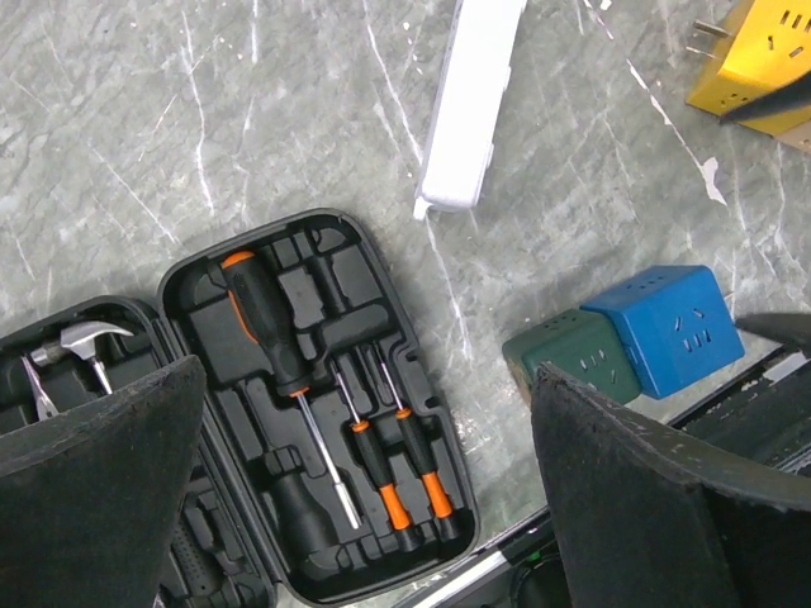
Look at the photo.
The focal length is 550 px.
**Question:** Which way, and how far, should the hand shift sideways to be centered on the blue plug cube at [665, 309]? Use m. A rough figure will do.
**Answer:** Right by 0.16 m.

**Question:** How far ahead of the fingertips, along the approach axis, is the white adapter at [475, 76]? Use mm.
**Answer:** 190 mm.

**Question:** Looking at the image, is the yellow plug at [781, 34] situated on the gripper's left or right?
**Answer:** Right.

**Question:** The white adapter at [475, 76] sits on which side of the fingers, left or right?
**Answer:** Right.

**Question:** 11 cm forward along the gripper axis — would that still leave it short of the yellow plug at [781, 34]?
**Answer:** Yes.

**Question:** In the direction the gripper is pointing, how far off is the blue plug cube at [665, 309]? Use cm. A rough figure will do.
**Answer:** 11 cm.

